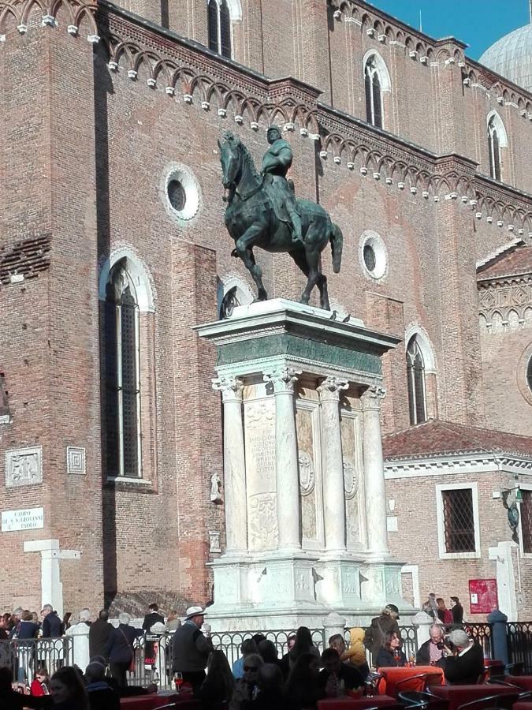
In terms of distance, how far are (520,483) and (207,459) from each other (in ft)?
22.1

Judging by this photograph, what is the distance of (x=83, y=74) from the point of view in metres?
24.7

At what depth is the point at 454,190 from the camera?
35.8m

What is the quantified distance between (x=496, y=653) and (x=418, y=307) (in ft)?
50.9

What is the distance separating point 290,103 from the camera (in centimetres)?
2988

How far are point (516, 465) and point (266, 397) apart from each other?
1220cm

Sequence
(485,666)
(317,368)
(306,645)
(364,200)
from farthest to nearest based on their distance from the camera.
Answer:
(364,200) → (317,368) → (485,666) → (306,645)

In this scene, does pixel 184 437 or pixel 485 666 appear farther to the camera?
pixel 184 437

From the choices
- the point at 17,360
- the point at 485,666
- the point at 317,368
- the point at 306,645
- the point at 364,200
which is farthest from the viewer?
the point at 364,200

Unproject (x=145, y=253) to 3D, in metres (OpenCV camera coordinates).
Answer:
(-2.27, -1.91, 26.50)

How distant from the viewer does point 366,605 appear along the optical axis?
706 inches

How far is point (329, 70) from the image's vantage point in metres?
33.1

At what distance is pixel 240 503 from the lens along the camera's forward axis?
17.5 meters

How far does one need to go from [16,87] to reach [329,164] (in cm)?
959

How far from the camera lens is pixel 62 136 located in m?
24.1

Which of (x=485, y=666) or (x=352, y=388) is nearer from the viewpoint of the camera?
(x=485, y=666)

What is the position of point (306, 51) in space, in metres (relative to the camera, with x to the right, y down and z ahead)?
(0.92, -6.95, 32.25)

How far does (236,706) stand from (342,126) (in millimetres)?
23909

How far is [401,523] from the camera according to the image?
2928 cm

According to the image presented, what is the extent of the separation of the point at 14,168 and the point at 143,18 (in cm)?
459

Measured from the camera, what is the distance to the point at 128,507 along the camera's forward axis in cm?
2506

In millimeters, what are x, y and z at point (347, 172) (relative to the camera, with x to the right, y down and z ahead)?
(1902, -4235, 32656)

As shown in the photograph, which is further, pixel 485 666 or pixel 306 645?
pixel 485 666
